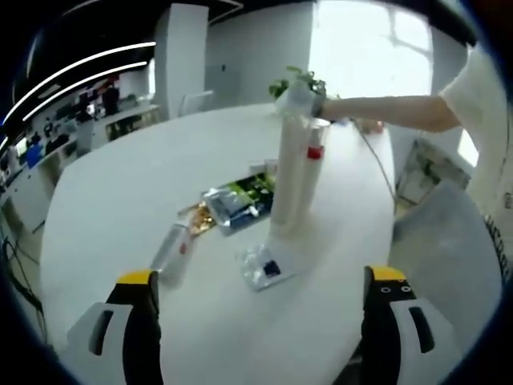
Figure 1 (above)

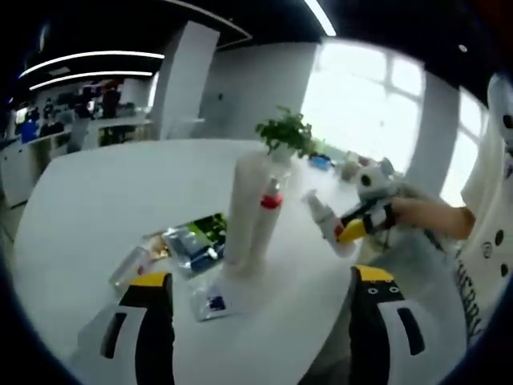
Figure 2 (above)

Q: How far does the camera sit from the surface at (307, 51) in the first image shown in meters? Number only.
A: 1.777
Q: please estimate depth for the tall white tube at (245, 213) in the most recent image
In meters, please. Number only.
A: 0.204
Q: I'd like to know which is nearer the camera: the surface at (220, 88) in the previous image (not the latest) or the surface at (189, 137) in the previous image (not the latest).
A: surface at (189, 137) in the previous image (not the latest)
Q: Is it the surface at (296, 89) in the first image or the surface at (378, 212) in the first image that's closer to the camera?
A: surface at (296, 89) in the first image
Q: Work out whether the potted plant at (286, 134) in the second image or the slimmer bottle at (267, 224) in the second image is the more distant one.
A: potted plant
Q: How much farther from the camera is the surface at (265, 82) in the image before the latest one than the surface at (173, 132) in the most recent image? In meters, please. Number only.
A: 1.377
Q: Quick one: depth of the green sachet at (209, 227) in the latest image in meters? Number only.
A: 0.343
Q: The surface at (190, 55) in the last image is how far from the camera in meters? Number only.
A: 1.990
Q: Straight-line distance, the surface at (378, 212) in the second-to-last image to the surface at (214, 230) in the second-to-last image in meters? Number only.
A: 0.346
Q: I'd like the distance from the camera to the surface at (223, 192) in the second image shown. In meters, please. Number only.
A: 0.513
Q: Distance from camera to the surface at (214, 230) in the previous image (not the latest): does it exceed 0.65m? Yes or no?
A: no
